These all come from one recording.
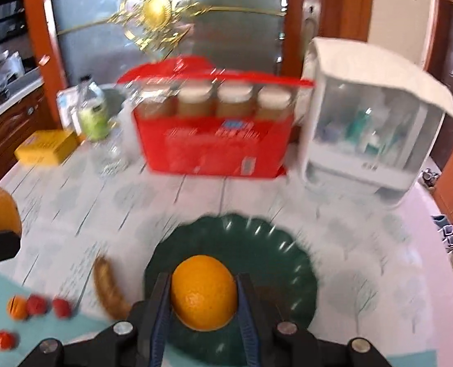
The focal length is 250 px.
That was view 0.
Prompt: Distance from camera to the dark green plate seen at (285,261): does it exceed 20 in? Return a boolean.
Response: False

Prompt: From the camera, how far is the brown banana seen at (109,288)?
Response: The depth at the brown banana seen at (109,288) is 11.3 in.

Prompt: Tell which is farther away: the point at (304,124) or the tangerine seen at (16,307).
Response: When the point at (304,124) and the tangerine seen at (16,307) are compared by camera distance, the farther is the point at (304,124).

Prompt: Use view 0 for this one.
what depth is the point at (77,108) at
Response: Along the camera's viewing axis, the point at (77,108) is 21.5 in out.

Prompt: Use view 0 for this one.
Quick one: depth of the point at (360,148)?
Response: The range from the camera to the point at (360,148) is 16.3 in.

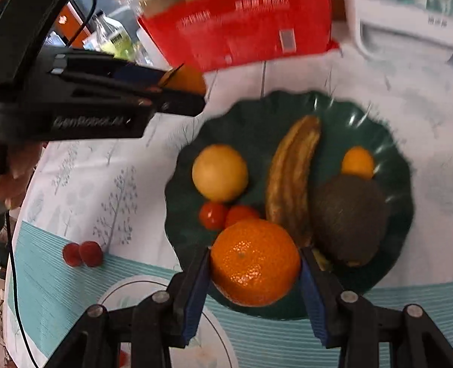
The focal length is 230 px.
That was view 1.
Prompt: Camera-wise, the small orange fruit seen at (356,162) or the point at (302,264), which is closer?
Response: The small orange fruit seen at (356,162) and the point at (302,264) differ in depth, and the closer of them is the point at (302,264).

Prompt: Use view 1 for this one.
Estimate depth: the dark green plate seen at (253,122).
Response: The depth of the dark green plate seen at (253,122) is 10.3 in.

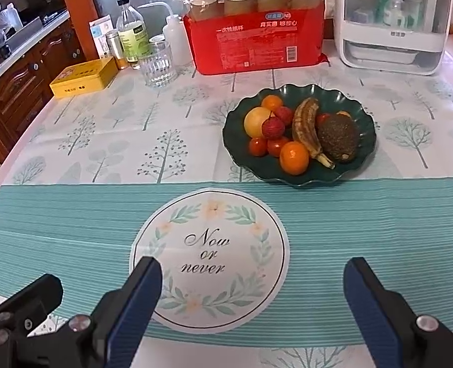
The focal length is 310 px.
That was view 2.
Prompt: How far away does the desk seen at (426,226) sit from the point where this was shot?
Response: From the lens, the desk seen at (426,226) is about 13.2 in away.

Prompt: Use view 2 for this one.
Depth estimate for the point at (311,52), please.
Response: Measured from the camera, the point at (311,52) is 23.7 in away.

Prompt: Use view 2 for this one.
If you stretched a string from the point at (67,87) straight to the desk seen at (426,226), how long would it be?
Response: The distance separating the point at (67,87) and the desk seen at (426,226) is roughly 33.6 in.

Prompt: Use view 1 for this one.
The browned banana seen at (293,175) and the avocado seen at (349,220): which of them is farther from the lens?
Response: Checking the browned banana seen at (293,175) against the avocado seen at (349,220), the farther from the camera turns out to be the browned banana.

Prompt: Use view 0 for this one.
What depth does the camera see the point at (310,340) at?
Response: The picture puts the point at (310,340) at a depth of 2.6 in.

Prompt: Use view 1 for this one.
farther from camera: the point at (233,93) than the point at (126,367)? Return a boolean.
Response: True

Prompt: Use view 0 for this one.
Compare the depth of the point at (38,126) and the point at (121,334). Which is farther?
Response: Of the point at (38,126) and the point at (121,334), the one farther from the camera is the point at (38,126).

